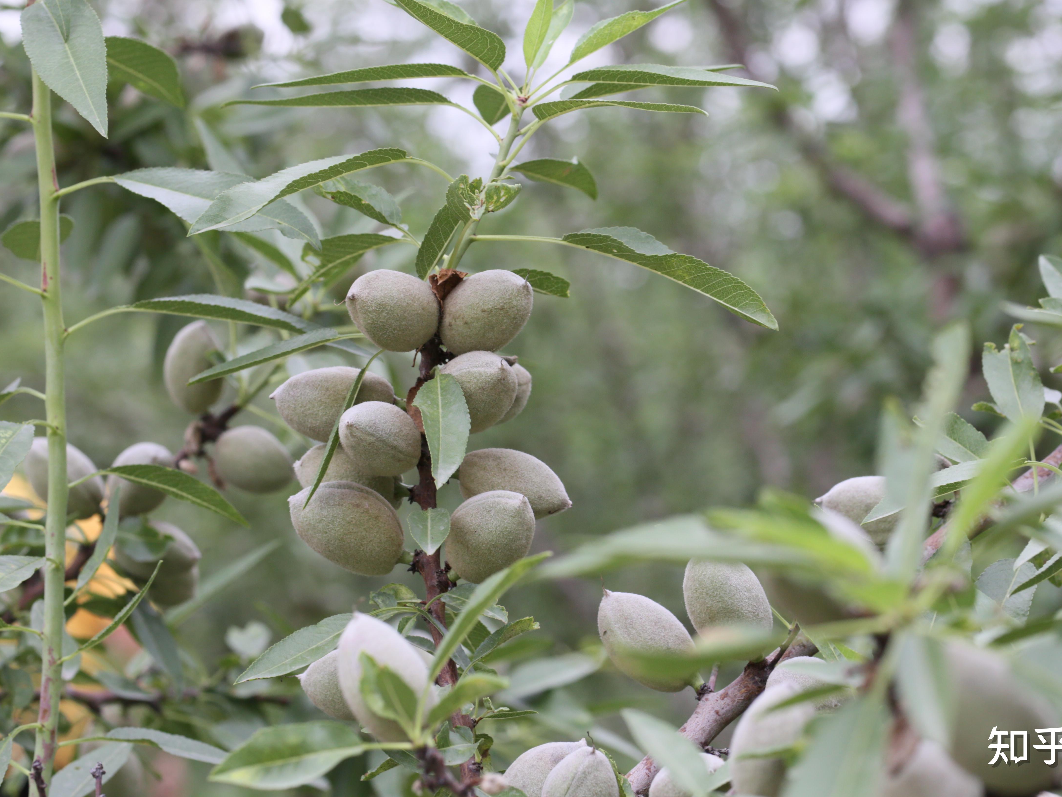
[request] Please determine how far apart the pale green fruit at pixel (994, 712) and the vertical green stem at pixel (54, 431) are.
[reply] The segment joining the pale green fruit at pixel (994, 712) and the vertical green stem at pixel (54, 431) has a length of 294 millimetres.
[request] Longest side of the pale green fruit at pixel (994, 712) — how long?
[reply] The length of the pale green fruit at pixel (994, 712) is about 32 millimetres.
